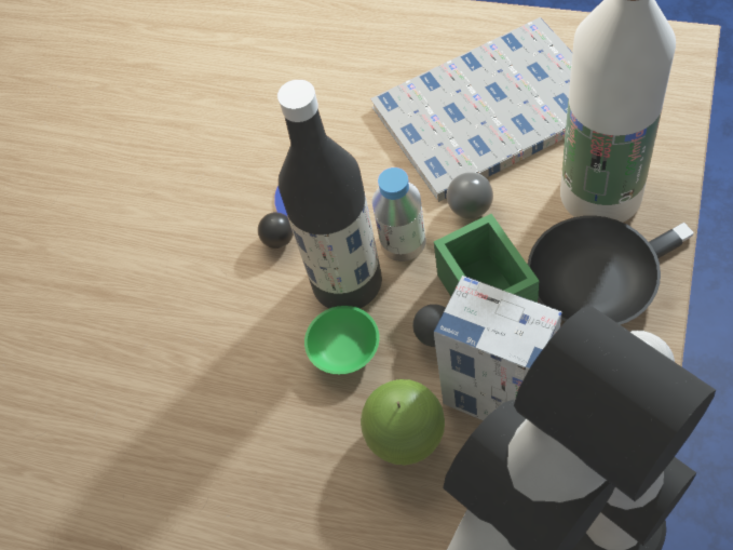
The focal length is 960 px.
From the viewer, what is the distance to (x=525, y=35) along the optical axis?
115.5 centimetres

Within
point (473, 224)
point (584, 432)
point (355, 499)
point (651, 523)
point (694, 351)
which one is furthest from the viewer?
point (694, 351)

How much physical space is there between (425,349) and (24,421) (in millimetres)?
418

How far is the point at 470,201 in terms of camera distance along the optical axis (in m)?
1.013

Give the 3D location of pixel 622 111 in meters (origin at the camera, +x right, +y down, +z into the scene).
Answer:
(0.230, -0.147, 0.865)

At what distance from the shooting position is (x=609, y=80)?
2.739ft

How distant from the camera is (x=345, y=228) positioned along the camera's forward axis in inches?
34.83

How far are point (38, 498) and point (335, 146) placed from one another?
455mm

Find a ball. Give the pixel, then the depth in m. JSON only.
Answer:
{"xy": [470, 195], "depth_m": 1.012}

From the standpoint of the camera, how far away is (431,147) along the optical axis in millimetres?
1086

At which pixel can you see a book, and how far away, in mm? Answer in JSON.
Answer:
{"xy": [482, 107], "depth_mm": 1107}

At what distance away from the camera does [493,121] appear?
1094 mm

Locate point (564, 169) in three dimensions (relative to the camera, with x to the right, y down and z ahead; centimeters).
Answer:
(20.6, -11.0, 100.3)

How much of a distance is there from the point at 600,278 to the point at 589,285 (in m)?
0.014

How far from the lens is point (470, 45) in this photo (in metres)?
1.179

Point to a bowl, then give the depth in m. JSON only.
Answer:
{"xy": [341, 339], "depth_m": 0.991}

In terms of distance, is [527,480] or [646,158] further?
[646,158]

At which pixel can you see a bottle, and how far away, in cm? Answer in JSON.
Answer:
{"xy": [398, 216], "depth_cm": 96.4}

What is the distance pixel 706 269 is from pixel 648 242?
100.9 centimetres

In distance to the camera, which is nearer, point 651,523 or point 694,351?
point 651,523

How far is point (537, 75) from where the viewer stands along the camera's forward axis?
1.121 metres
